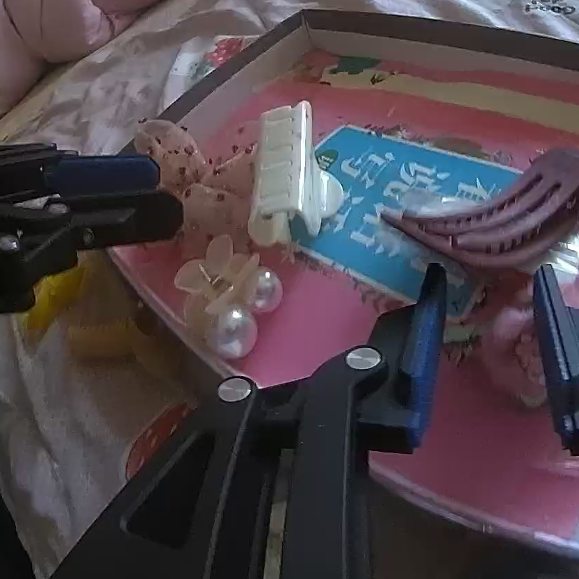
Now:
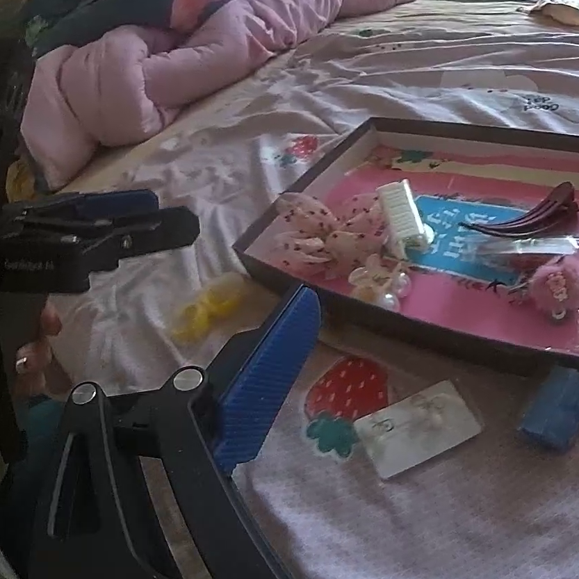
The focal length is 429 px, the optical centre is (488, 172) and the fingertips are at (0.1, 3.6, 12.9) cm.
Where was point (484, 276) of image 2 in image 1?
[408, 288]
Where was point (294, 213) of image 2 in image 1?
[153, 151]
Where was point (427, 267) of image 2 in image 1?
[320, 256]
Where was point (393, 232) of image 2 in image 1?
[257, 198]
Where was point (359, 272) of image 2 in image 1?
[193, 268]
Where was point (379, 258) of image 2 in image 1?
[231, 242]
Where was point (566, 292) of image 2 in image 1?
[543, 375]
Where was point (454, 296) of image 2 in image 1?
[352, 323]
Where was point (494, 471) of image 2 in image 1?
out of view
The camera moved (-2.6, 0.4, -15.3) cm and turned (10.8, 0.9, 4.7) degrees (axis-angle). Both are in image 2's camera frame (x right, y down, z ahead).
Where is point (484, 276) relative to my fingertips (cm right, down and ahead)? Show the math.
Same point in image 1: (408, 288)
Lens distortion: small
With the camera's turn undone = (408, 288) rotated by (-10.8, -0.9, -4.7) degrees = (409, 388)
Disparity in y = 388 - 276 = 112 px
Pixels from centre = 388 - 172 = 216 px
Depth = (focal length × move down - pixels from centre × move ahead) / disparity = (429 × 0.4 - 216 × (-15.3)) / 112 = (171.6 - (-3304.8)) / 112 = 3476.4 / 112 = 31.0 cm
Right of the camera ≈ -0.3 cm
Down from the camera ≈ 7.7 cm
Offset = (right, down, depth) - fingertips = (-0.3, 7.7, 31.0) - (0.1, 3.6, 12.9) = (-0.4, 4.1, 18.1) cm
Between the fingers? no
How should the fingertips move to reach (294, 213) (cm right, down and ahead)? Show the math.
Same point in image 1: (153, 151)
Lens distortion: too large to triangulate
Depth ≈ 33.3 cm
Right of the camera ≈ -16.3 cm
Down from the camera ≈ 3.4 cm
Offset = (right, down, depth) - fingertips = (-16.3, 3.4, 33.3) - (0.1, 3.6, 12.9) = (-16.4, -0.2, 20.4) cm
Between the fingers? no
